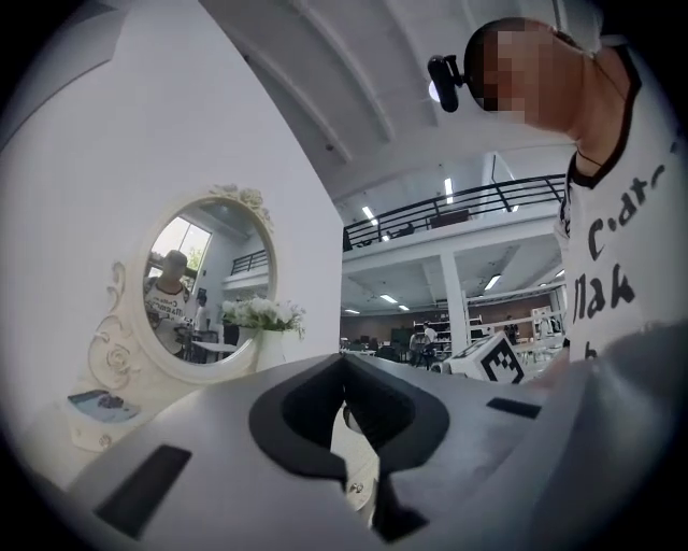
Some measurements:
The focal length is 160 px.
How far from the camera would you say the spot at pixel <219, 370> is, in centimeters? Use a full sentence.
Measured from the camera, the spot at pixel <219, 370> is 38.6 cm away.

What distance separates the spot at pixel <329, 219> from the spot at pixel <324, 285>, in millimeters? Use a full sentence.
Taking depth into account, the spot at pixel <329, 219> and the spot at pixel <324, 285> are 542 mm apart.

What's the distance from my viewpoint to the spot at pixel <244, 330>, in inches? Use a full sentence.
The spot at pixel <244, 330> lies at roughly 19.3 in from the camera.

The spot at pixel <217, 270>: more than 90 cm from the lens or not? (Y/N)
N

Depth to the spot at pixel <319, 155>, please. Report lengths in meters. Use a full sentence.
The camera sees the spot at pixel <319, 155> at a depth of 3.471 m.

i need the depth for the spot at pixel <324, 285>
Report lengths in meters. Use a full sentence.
The distance between the lens and the spot at pixel <324, 285> is 1.035 m.

